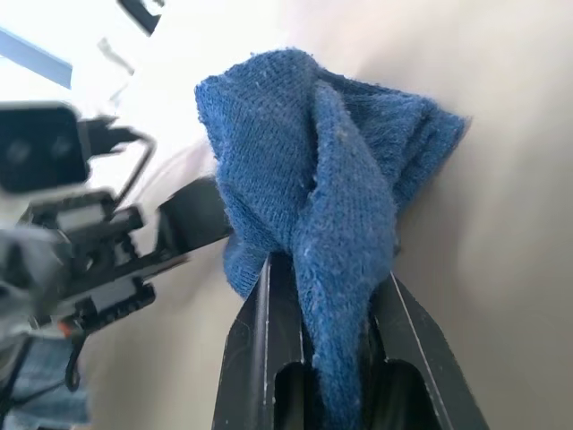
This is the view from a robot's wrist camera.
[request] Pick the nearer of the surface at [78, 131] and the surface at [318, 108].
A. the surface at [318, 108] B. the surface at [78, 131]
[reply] A.
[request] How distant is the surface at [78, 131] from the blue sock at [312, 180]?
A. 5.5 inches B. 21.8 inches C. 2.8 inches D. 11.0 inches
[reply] A.
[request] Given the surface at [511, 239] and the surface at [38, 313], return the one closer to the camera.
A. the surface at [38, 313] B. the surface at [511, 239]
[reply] B.
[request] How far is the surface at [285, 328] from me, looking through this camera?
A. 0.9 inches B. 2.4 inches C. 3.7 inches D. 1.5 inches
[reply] B.
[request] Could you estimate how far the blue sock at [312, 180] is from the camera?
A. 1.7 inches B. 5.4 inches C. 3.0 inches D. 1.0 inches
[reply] C.
